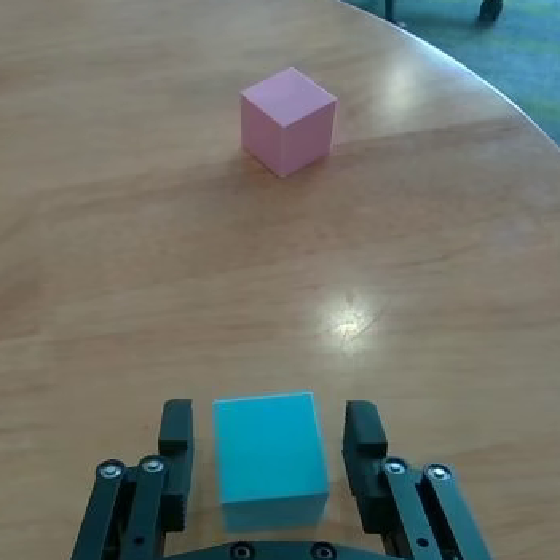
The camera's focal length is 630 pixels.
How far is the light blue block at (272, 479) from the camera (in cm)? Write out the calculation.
Physical span ≈ 3.8 cm
Endpoints: (266, 396), (276, 527)
Apparent span = √((276 - 266)² + (527 - 396)²) = 131 px
Depth = focal length · physical span / apparent span = 630 · 3.8 / 131 = 18.3 cm
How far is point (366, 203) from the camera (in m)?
0.270
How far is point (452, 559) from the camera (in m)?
0.126
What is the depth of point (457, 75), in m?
0.323
